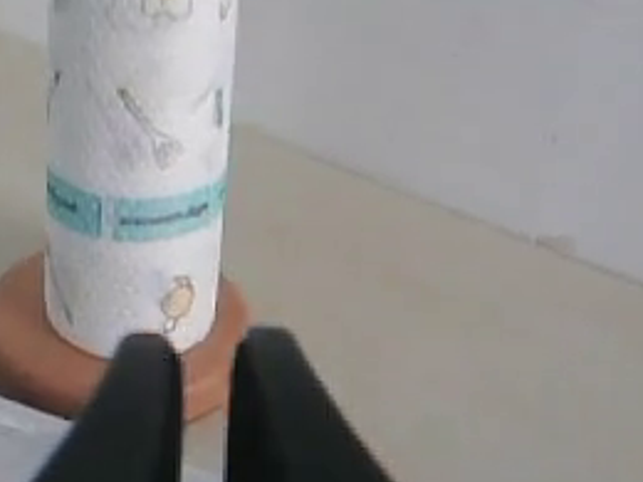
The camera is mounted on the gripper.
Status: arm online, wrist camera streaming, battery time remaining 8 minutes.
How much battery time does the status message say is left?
8 minutes
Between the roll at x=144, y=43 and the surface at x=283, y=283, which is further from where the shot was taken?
the surface at x=283, y=283
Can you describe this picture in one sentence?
A white patterned paper towel roll with a teal band stands on a round brown base on a beige surface, with dark gripper fingers in front and a pale wall behind.
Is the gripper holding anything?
No, nothing can be seen held between its fingers.
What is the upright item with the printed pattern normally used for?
It is normally used for wiping up spills and drying things.
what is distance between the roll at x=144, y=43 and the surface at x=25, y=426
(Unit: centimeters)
17.6 cm
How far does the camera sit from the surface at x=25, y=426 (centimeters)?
52.7 cm
